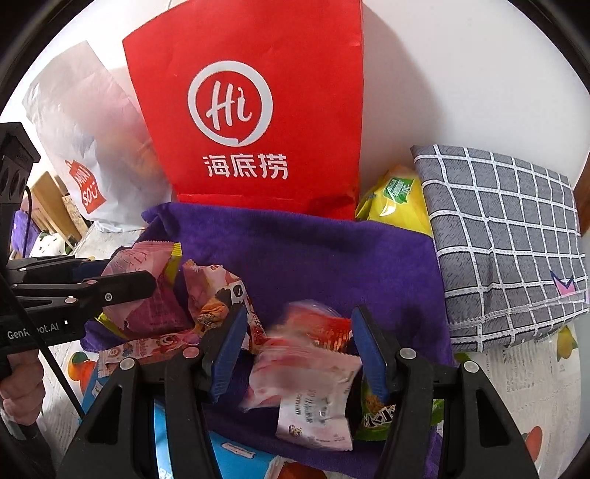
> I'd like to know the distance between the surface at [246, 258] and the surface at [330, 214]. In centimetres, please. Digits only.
10.0
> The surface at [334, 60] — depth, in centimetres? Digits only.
11.8
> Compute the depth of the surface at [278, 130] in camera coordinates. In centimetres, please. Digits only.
17.1
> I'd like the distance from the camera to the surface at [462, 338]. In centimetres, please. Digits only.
14.3
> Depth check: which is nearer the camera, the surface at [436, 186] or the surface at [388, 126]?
surface at [436, 186]
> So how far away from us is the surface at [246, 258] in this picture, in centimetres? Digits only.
24.0
